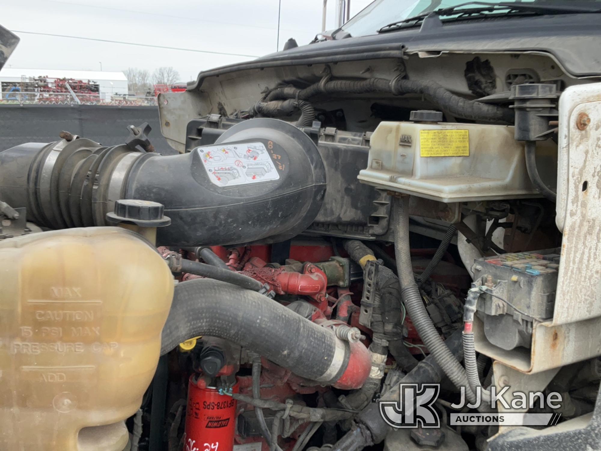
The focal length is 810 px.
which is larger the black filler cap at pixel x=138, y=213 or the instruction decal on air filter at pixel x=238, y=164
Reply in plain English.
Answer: The instruction decal on air filter comes out bigger.
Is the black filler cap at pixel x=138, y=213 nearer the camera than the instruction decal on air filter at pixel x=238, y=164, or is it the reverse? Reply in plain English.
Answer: The black filler cap is closest.
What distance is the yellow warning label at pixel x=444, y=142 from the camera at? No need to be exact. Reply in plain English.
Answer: 4 ft from the camera.
